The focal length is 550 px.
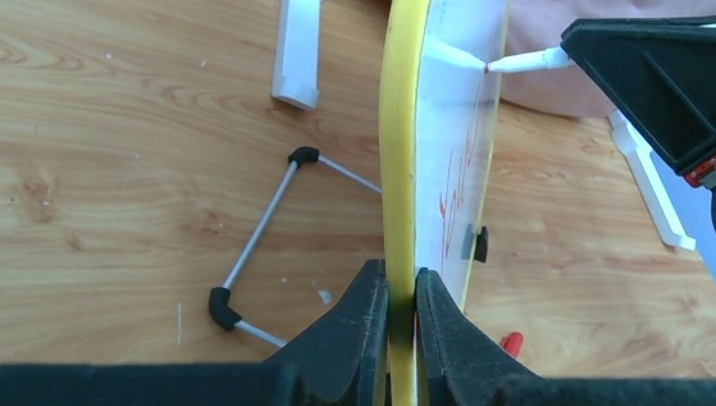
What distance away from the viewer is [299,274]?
0.355 metres

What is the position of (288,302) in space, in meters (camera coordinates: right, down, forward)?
(-0.041, 0.061, 0.340)

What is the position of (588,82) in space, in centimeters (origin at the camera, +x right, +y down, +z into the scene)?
(24.8, -12.9, 57.5)

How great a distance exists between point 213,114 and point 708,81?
298 mm

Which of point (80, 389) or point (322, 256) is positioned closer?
point (80, 389)

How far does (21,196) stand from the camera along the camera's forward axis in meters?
0.291

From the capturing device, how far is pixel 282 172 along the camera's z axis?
15.52 inches

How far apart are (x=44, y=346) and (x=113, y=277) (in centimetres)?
4.6

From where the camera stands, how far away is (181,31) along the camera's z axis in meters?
0.415

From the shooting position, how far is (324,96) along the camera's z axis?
465 mm

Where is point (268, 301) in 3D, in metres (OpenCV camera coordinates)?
(-0.053, 0.059, 0.333)

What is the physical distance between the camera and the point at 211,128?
1.252 feet

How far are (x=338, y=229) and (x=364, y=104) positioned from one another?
143mm

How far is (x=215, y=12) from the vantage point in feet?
1.462

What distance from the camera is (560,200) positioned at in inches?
23.38

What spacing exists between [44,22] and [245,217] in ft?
0.559

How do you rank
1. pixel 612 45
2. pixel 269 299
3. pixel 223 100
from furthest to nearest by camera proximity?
pixel 223 100 > pixel 269 299 > pixel 612 45

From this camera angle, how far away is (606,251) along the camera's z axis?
0.589 metres

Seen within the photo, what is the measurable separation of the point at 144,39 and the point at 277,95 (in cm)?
9.6

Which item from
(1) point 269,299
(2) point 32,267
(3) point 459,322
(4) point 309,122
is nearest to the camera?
(3) point 459,322

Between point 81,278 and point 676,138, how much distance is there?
29.6 centimetres

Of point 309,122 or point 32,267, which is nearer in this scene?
point 32,267

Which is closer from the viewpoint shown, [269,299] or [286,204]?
[269,299]
